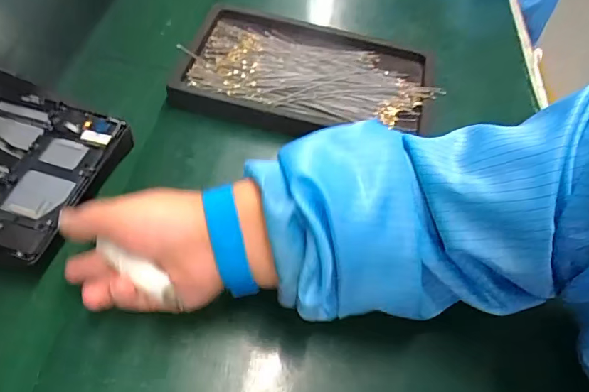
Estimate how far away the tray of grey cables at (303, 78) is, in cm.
43.4
